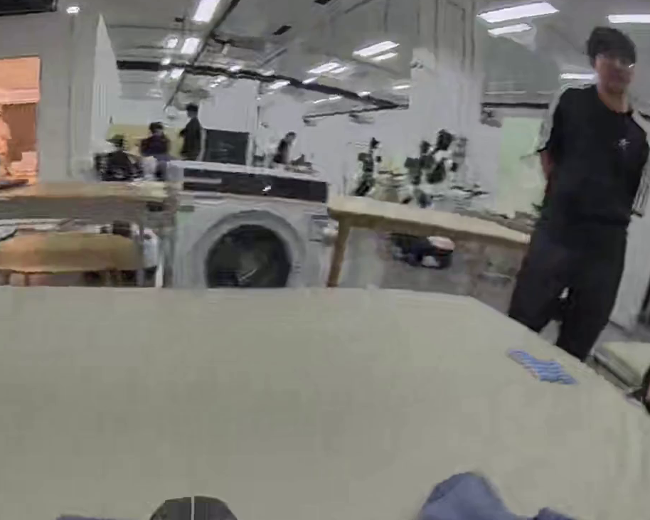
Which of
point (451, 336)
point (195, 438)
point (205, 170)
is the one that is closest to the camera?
point (195, 438)

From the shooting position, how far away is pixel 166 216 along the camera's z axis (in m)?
1.475

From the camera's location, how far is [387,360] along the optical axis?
75.8 centimetres

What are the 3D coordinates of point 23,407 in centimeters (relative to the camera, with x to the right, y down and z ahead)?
(-35.7, 17.6, 36.7)

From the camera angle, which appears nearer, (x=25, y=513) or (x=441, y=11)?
(x=25, y=513)

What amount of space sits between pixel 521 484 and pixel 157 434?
1.585 feet

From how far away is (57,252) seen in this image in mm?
1484

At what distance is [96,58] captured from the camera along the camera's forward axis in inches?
195.99

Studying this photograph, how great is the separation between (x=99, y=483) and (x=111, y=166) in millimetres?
2566

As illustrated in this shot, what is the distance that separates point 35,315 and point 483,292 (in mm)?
4248

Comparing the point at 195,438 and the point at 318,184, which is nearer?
the point at 195,438

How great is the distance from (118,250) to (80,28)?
5.208 m

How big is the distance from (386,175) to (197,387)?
682.8 cm

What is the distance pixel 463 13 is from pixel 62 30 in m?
6.455

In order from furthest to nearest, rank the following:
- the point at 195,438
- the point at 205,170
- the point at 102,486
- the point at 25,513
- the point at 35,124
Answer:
the point at 35,124, the point at 205,170, the point at 195,438, the point at 102,486, the point at 25,513

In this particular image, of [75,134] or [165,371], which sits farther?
[75,134]

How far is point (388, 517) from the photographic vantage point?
37.0cm

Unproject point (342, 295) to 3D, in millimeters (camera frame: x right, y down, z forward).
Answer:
(48, 94, 1107)

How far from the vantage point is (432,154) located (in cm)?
456.0

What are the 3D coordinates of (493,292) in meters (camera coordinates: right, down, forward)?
(1.873, 0.285, 4.318)

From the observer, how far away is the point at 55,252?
1.477 meters

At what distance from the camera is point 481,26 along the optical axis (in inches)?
254.88

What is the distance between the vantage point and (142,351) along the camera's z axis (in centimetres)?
59.1
